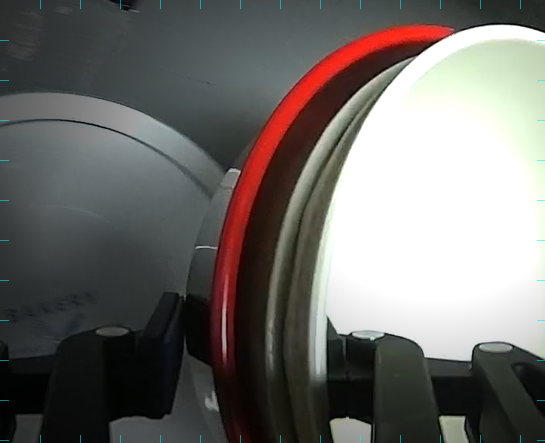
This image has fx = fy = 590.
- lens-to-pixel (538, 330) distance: 19.6 centimetres
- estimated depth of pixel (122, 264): 25.7 centimetres
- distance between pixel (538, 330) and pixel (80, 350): 16.5 centimetres
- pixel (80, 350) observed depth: 9.5 centimetres
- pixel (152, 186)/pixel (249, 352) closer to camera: pixel (249, 352)
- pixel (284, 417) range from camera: 11.3 centimetres
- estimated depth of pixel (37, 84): 26.8 centimetres
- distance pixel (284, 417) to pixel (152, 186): 16.6 centimetres
